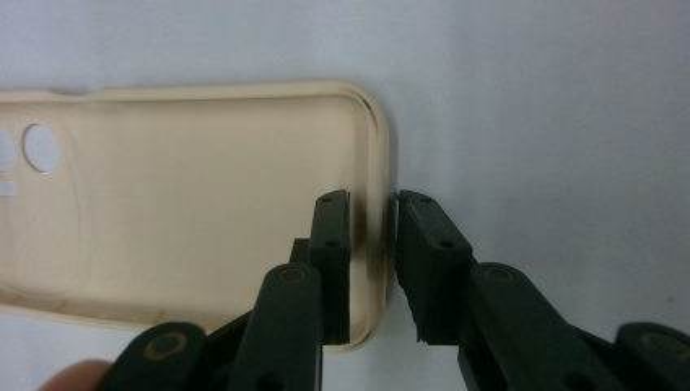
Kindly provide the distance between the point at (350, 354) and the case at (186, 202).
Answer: About 3.0 inches.
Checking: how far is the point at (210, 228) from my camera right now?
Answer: About 4.8 inches.
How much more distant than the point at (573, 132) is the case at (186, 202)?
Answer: About 1.1 inches.
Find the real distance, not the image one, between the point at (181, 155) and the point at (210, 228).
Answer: About 1.0 inches.
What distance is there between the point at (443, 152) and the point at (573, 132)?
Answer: About 1.3 inches.
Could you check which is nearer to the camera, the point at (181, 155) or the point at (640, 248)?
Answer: The point at (640, 248).
